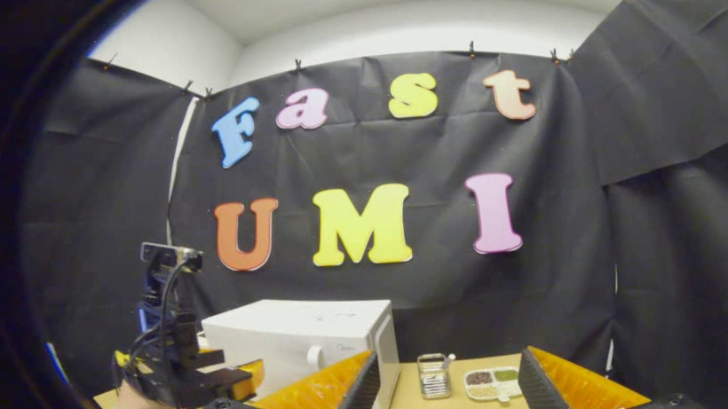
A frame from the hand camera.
Input: Can you measure the point at <671, 319> to the oven seen at <302, 342>?
Output: ~0.906 m
Input: Checking: how far is the oven seen at <302, 342> from my camera right now?
Output: ~0.488 m
Input: closer to camera: the point at <326, 58> or the point at <472, 318>?
Output: the point at <472, 318>
Input: Camera-to-point at <419, 172> range?
Output: ~0.982 m
Input: The point at <222, 346> vs the point at <581, 59>: is the first one nearer the camera?
Output: yep
